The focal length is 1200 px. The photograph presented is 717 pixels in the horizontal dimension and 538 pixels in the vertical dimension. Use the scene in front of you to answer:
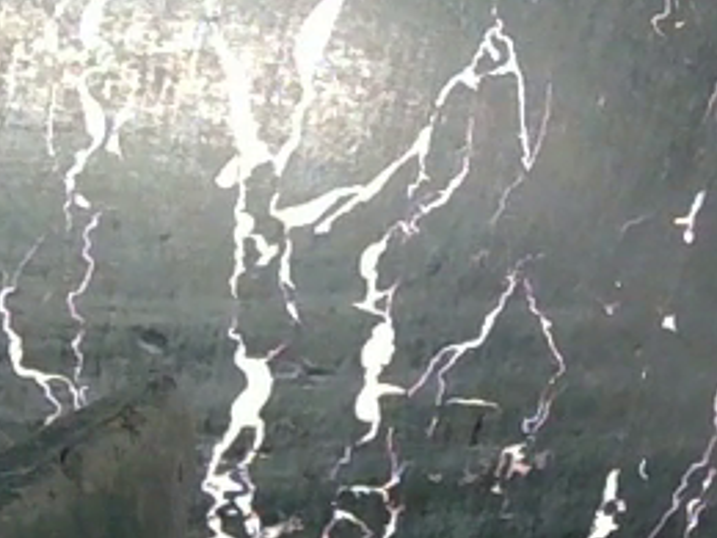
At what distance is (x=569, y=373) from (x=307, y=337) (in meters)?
0.087

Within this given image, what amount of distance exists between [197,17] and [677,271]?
0.541ft

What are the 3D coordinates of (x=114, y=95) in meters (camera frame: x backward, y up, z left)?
(-0.257, 0.036, 0.049)

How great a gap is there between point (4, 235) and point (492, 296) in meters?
0.125

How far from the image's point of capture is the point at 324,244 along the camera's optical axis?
11.53 inches

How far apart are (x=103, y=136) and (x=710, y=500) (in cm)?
24.9

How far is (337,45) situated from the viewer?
0.272 metres

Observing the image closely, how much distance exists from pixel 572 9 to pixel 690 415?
151 millimetres

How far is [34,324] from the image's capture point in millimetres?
272

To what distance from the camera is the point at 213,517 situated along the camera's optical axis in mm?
315

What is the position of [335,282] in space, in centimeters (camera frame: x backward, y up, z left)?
(-29.9, -0.3, 0.5)

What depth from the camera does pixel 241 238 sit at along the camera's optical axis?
284mm

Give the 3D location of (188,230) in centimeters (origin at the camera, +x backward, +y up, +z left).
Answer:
(-27.7, 0.9, 3.7)

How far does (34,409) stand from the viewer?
11.08 inches

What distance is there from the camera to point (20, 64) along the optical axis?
0.247 meters

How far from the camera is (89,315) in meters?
0.277

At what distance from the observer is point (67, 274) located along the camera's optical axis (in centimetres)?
27.0

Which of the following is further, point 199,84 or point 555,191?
point 555,191

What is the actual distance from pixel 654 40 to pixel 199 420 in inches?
5.95

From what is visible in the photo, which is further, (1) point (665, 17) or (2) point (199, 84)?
(1) point (665, 17)
